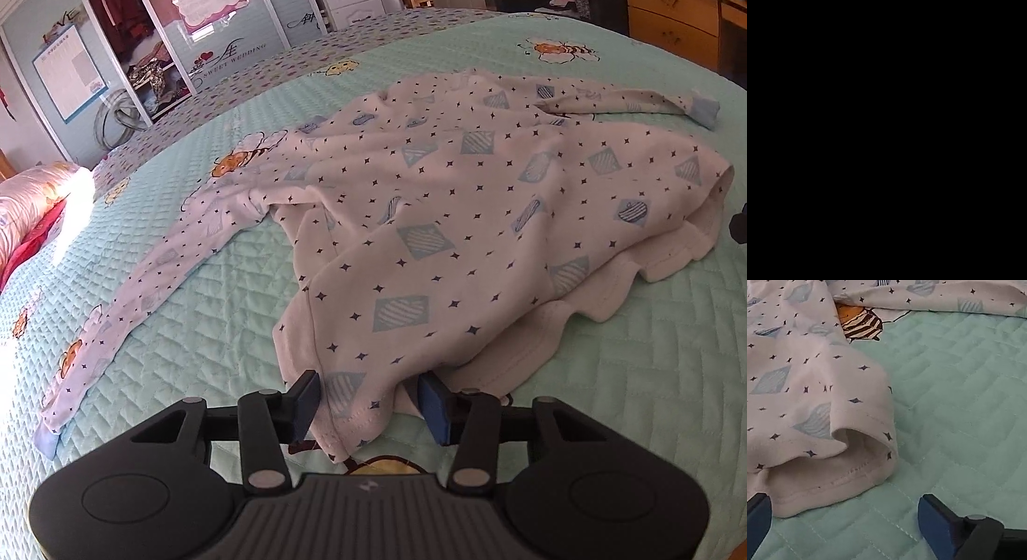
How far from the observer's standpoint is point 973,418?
0.645ft

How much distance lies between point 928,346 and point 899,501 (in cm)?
13.2

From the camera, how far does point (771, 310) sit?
346mm

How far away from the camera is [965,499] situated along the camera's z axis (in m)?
0.16

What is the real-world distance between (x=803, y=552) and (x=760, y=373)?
0.14m

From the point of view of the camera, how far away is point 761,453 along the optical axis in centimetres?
18.6

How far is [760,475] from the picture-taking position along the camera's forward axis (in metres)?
0.18

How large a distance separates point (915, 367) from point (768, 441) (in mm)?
113

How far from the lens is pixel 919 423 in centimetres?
20.3

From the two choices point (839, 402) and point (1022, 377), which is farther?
point (1022, 377)

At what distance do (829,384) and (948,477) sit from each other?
0.08 m

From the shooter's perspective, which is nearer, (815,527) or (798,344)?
(815,527)

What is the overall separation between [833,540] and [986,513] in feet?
0.24

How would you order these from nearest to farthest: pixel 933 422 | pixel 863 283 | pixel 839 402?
pixel 839 402 < pixel 933 422 < pixel 863 283

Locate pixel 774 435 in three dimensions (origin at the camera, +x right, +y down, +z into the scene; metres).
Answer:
(-0.063, 0.009, 0.188)

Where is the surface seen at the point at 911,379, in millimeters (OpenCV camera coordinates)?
(17, -27, 232)

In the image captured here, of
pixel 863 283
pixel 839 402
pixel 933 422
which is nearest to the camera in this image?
pixel 839 402

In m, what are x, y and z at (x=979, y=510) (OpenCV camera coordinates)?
(0.044, 0.042, 0.156)

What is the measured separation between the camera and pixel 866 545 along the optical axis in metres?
0.15

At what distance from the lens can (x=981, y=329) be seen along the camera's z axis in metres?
0.26

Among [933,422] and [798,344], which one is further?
[798,344]

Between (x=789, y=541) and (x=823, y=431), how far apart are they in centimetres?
6.0

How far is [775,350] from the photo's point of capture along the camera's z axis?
0.810 feet
